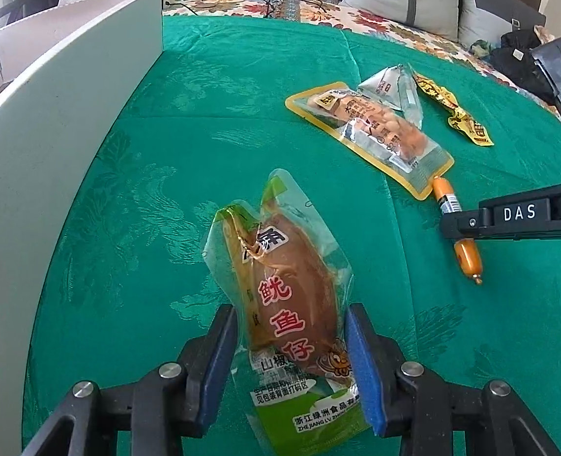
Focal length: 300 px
Which is further into the scene, the spot at pixel (x=232, y=316) or the spot at pixel (x=497, y=77)? the spot at pixel (x=497, y=77)
What's the distance to the spot at pixel (x=71, y=48) from the camera position? approximately 14.1 centimetres
Find the green cloth and give the pixel. (Use "can't see it" if it's out of view.) (x=168, y=201)
Where in the image do you see a sausage, and how far from the camera (in cm)? (Use "can't see it" if it's out of view.) (x=465, y=251), 18.3 centimetres
Quick check: how far is the spot at pixel (x=322, y=181) from the squid snack packet seen at (x=286, y=315)? (Use "can't see it" if it's out of view.) approximately 14.0 centimetres
